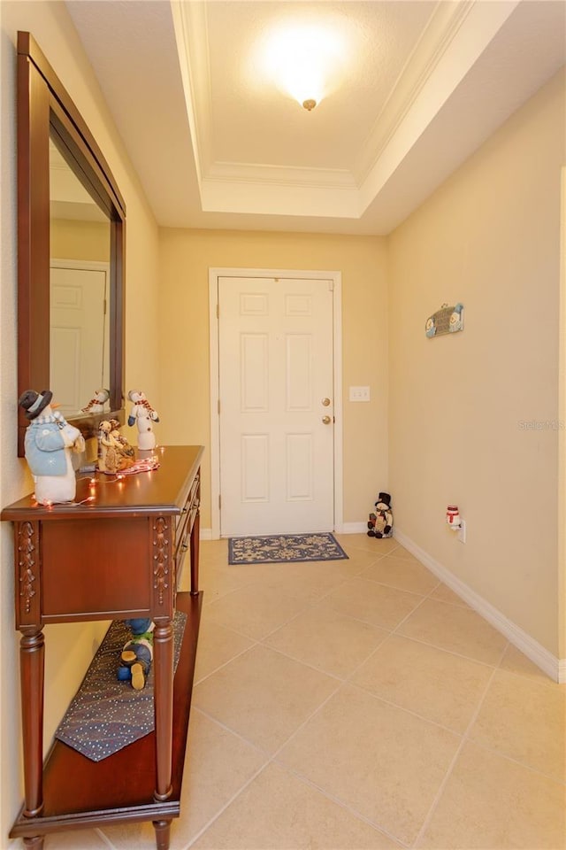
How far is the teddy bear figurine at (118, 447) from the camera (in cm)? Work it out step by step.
Edges: (114, 419), (114, 475)
Real span ~ 17.9 cm
Span in pixels = 475 - 419 = 56 px
Focal length ~ 420 px
Depth = focal length * real span / span in pixels = 420 * 17.9 / 56 = 134.2 cm
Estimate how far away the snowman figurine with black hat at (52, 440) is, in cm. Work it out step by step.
Edges: (48, 390), (61, 503)
Real span ~ 26.3 cm
Span in pixels = sqrt((61 - 48)**2 + (503 - 390)**2) = 114 px
Depth = focal length * real span / span in pixels = 420 * 26.3 / 114 = 96.9 cm
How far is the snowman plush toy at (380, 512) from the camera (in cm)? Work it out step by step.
Edges: (381, 492), (379, 539)
Real span ~ 37.3 cm
Span in pixels = sqrt((381 - 379)**2 + (539 - 492)**2) = 47 px
Depth = focal length * real span / span in pixels = 420 * 37.3 / 47 = 333.3 cm
